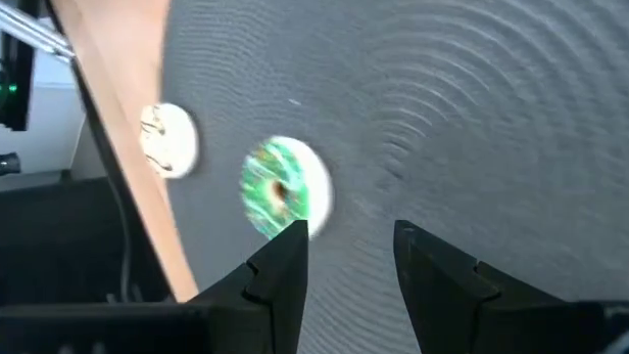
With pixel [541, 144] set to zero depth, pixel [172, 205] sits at 16.6cm.
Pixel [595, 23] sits 8.3cm from the camera.
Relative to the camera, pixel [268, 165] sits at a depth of 16.2cm.
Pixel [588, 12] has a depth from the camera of 8.3cm.
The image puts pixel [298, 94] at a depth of 15.5cm.
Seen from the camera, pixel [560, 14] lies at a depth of 8.7cm.
